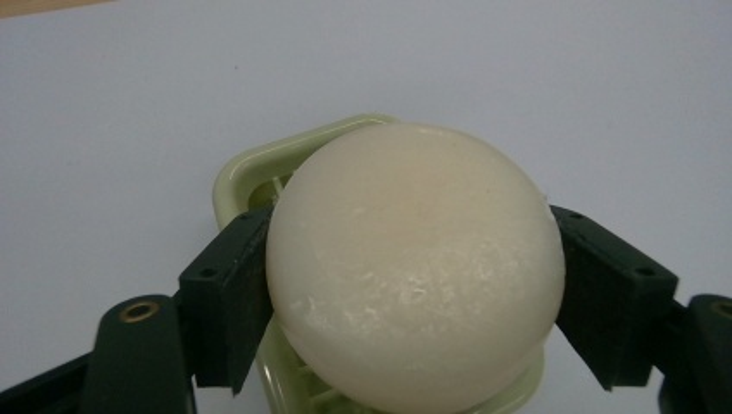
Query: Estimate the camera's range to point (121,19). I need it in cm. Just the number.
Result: 24.1
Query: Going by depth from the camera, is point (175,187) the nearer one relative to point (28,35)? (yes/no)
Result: yes
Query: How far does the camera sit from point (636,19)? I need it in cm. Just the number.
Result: 24.7
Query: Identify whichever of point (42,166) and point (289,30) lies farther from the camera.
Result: point (289,30)
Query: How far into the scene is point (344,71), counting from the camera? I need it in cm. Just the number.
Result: 22.0
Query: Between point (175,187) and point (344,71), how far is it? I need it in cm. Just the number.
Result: 11.3
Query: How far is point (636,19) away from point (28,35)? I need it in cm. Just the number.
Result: 39.0
